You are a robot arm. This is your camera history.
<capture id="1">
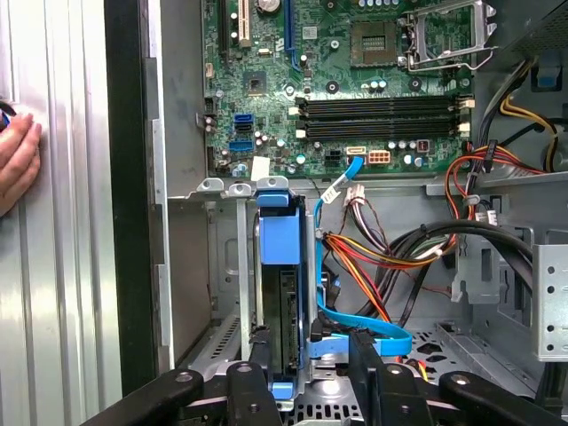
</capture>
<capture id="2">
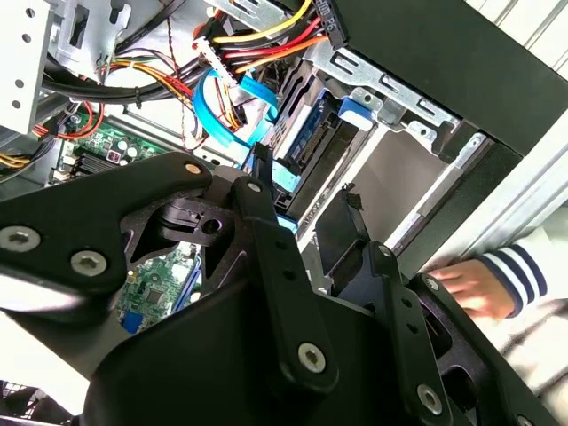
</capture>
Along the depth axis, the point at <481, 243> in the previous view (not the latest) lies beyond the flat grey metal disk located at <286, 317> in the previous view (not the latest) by 8.2 centimetres.
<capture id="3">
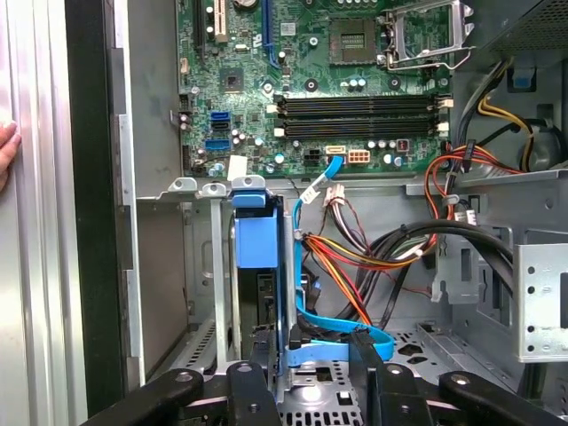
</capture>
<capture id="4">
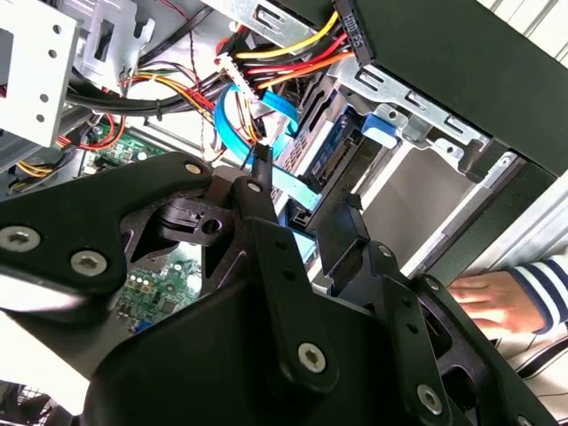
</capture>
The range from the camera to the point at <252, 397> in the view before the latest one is 9.1 centimetres.
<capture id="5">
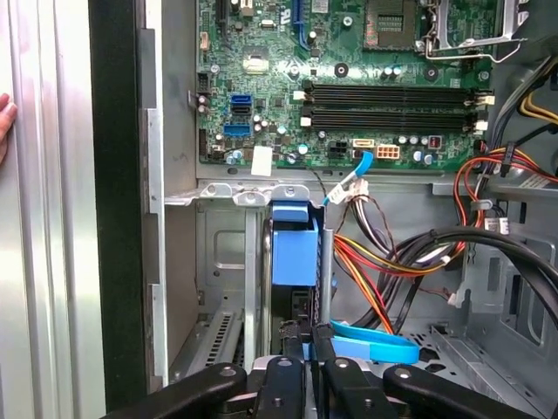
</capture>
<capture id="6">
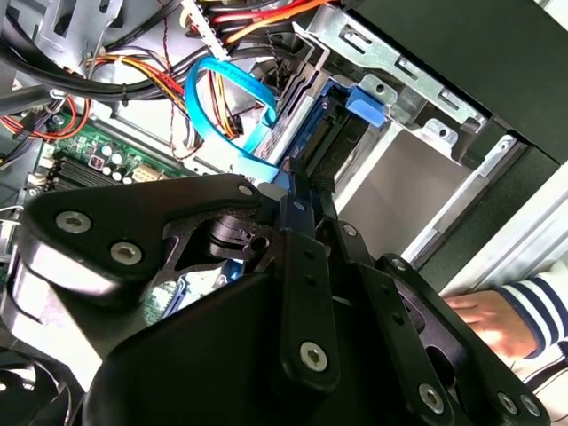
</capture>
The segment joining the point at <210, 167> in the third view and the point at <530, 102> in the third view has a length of 30.2 centimetres.
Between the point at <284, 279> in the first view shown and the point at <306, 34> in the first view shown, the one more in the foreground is the point at <284, 279> in the first view shown.
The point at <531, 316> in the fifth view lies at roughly 29.4 centimetres from the camera.
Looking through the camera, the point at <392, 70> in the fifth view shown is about 28.5 centimetres away.
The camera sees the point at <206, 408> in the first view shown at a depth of 9.8 centimetres.
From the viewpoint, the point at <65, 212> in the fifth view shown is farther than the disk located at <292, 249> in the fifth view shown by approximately 16.2 centimetres.
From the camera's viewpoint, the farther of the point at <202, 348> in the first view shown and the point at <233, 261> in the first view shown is the point at <233, 261> in the first view shown.
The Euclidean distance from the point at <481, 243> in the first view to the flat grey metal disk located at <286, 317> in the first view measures 18.1 centimetres.
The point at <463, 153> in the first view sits 31.5 centimetres from the camera.
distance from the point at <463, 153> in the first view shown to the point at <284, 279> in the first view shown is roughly 22.2 centimetres
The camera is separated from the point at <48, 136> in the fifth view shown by 31.6 centimetres.
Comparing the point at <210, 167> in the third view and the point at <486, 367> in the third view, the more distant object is the point at <210, 167> in the third view.
